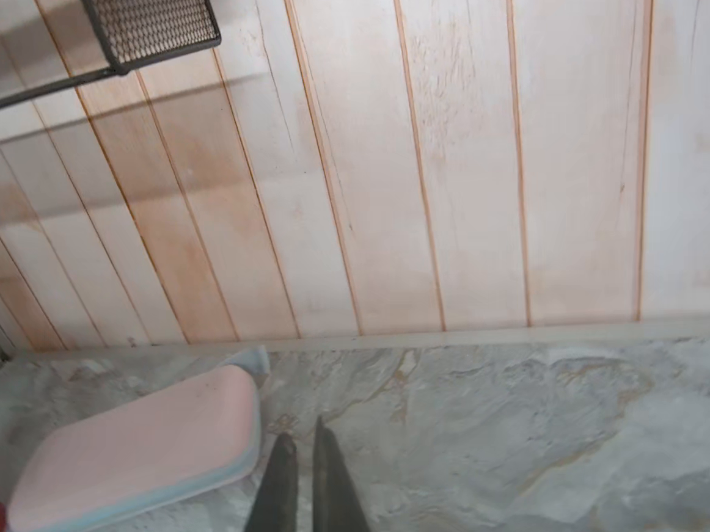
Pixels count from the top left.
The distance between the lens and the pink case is 27.8 centimetres.
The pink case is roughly 7.7 centimetres across.
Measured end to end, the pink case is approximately 17.4 centimetres.
